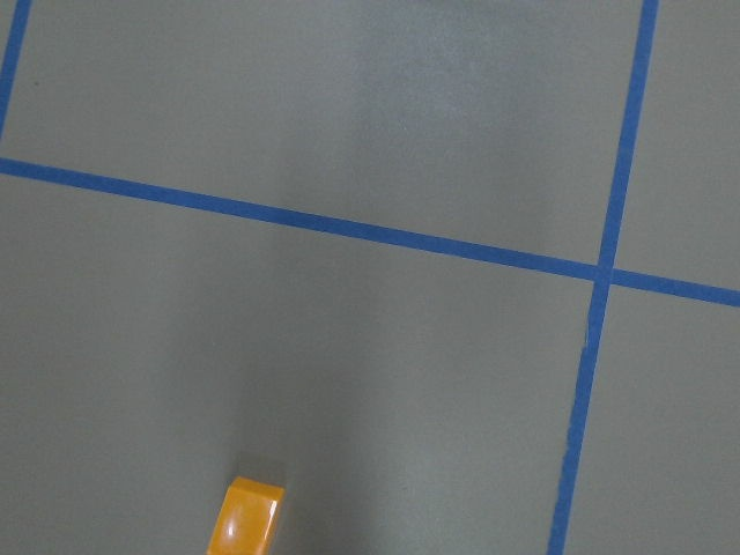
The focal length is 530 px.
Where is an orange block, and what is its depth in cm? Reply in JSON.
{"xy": [248, 517], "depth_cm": 30.7}
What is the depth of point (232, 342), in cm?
33.5
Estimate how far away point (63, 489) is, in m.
0.333
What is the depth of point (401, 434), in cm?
33.2
